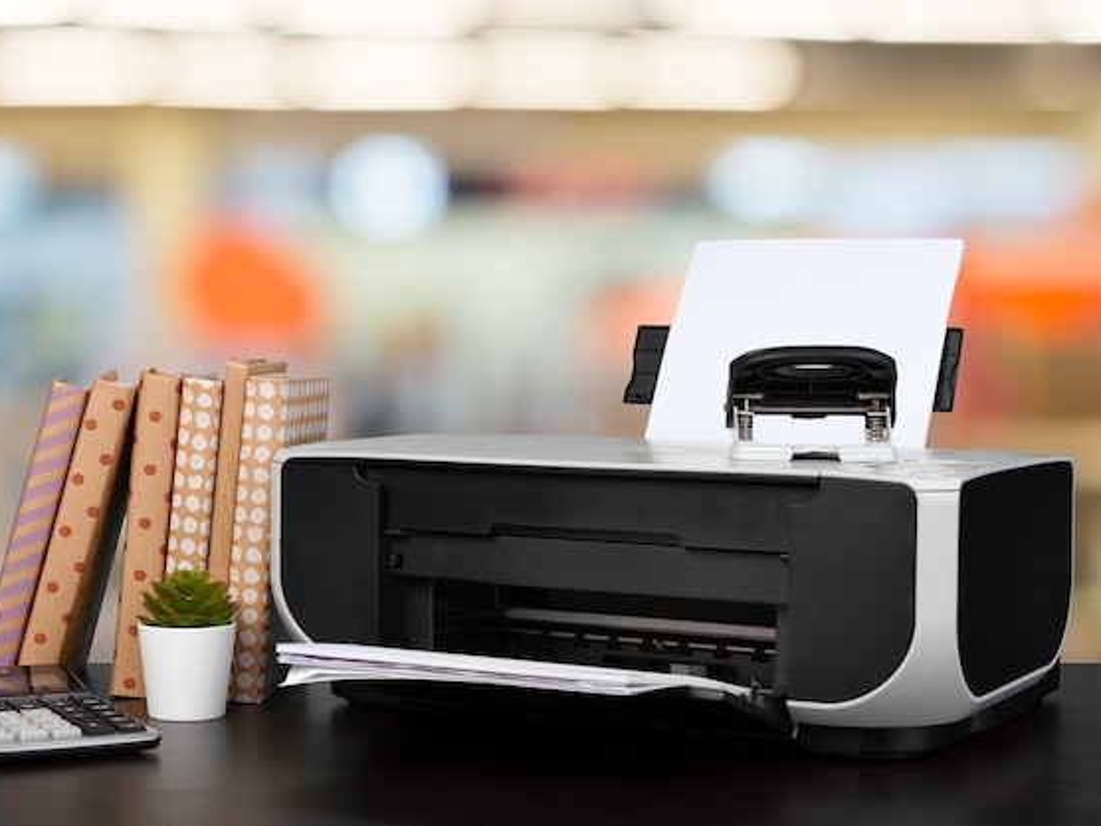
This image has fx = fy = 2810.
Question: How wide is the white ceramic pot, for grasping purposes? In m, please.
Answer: 0.06 m

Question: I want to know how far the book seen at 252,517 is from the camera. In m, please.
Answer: 1.83 m

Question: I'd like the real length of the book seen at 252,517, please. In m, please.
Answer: 0.21 m

